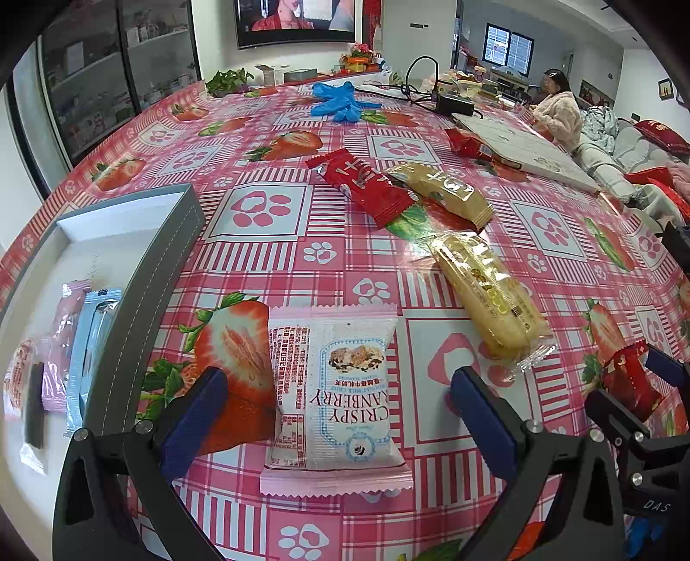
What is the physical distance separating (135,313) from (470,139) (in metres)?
0.325

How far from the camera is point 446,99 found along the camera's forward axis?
0.341 meters

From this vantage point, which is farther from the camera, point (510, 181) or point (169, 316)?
point (510, 181)

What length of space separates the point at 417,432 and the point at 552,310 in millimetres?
120

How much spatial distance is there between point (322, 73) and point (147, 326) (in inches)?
115.67

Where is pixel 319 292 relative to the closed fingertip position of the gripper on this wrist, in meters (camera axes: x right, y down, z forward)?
(-0.010, -0.036, 0.008)

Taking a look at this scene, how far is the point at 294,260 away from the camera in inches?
5.99

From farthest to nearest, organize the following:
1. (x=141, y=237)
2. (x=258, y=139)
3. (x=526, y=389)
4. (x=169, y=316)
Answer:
(x=258, y=139) → (x=141, y=237) → (x=169, y=316) → (x=526, y=389)

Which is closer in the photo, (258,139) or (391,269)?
(391,269)

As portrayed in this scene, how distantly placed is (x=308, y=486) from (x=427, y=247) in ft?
0.478

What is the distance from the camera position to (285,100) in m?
0.405

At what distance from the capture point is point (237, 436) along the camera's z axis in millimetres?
95

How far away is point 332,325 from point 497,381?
0.087 metres

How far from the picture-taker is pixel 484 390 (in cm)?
8.2

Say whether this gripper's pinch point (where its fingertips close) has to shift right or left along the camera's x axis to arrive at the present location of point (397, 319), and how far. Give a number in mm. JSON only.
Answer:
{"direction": "right", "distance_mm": 30}

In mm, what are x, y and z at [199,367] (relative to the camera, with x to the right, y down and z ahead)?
(-67, 35, 113)

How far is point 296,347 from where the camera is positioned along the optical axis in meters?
0.116

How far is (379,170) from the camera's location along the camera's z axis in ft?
0.710

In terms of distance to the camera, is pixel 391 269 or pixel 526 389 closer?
pixel 526 389

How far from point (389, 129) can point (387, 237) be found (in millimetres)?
216

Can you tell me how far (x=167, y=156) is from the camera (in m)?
0.274

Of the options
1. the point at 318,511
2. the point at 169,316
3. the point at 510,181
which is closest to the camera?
the point at 318,511

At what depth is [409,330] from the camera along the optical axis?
0.126 meters

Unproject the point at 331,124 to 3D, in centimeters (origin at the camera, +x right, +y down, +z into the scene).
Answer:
(-0.9, -22.3, 29.5)

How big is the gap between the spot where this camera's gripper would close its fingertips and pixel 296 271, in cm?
5.6

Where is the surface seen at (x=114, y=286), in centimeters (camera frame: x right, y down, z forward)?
(-15.7, -0.6, 13.7)

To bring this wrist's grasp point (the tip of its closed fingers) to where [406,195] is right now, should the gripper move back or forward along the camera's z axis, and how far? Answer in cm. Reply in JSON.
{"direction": "forward", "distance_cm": 4.1}
